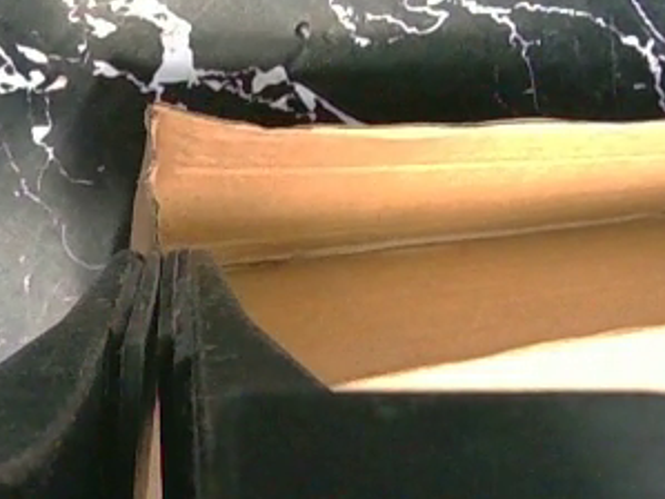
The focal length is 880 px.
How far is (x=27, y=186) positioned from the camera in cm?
17.1

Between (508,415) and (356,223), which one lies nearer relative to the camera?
(508,415)

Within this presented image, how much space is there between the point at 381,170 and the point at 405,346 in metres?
0.035

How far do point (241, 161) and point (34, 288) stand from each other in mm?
55

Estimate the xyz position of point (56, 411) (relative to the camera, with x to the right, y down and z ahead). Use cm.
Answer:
(-2.4, 1.4, 7.6)

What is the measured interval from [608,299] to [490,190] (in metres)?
0.033

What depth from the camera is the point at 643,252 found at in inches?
8.31

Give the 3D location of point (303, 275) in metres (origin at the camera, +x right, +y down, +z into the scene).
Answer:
(-0.006, 0.005, 0.182)

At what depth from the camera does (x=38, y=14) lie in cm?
15.7

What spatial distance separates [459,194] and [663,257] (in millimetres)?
53

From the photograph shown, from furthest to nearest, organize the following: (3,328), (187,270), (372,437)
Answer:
(3,328) > (187,270) > (372,437)

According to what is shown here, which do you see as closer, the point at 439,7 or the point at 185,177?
the point at 185,177

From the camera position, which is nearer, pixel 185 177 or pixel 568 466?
pixel 568 466

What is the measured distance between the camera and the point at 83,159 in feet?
0.569

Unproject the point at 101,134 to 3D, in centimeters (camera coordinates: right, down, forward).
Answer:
(-4.7, -2.3, 17.3)

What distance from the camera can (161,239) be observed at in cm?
17.0

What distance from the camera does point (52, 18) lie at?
0.158 m

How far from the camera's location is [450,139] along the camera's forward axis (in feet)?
0.594

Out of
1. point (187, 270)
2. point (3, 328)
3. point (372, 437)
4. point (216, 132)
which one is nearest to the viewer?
point (372, 437)

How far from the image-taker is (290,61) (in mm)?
182

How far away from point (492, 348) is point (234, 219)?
5.5cm

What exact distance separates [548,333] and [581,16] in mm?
74

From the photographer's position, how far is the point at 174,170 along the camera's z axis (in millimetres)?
163
